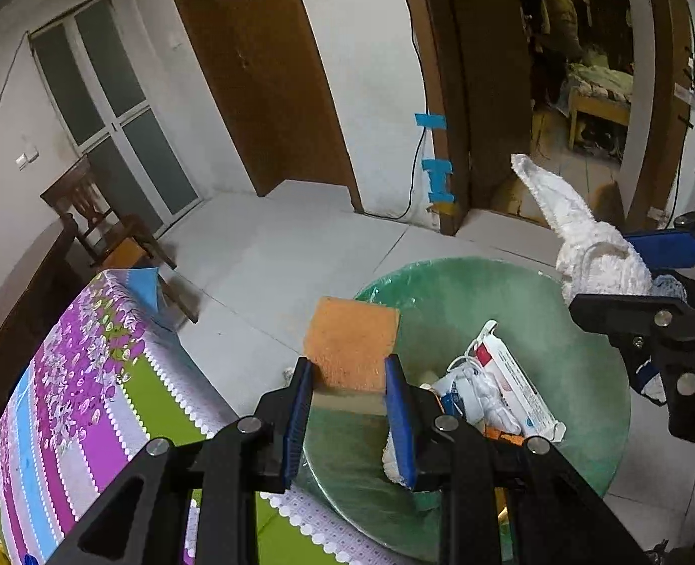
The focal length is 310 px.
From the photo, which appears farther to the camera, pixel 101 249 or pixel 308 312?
pixel 101 249

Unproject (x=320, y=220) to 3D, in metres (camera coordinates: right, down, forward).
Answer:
(-0.151, -0.347, 1.681)

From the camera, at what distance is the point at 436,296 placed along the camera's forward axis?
279 mm

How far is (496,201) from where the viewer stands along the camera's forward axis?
4.762ft

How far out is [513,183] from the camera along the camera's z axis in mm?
1536

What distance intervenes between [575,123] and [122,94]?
3.364 m

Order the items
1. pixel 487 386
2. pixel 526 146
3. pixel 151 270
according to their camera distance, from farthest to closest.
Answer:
pixel 526 146, pixel 151 270, pixel 487 386

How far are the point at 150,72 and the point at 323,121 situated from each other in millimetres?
1489

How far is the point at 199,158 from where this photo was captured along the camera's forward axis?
2.145 m

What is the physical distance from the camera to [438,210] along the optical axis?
128.8 centimetres

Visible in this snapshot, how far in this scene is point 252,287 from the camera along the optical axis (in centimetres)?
144.8

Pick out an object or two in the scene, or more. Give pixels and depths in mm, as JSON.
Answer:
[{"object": "green-lined trash bin", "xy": [592, 363], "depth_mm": 182}, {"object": "floral tabletop", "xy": [111, 373], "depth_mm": 258}, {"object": "orange sponge", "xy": [352, 348], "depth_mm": 130}, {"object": "toothpaste box", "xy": [517, 388], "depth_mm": 243}]

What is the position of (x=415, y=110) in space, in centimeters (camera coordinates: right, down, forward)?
(25.4, -64.7, 100.7)

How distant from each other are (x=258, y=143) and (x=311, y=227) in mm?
812

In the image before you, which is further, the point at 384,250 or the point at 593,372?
the point at 384,250

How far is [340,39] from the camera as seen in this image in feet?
3.014

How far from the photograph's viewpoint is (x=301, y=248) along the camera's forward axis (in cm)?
155.5

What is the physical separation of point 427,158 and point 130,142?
2.087 metres
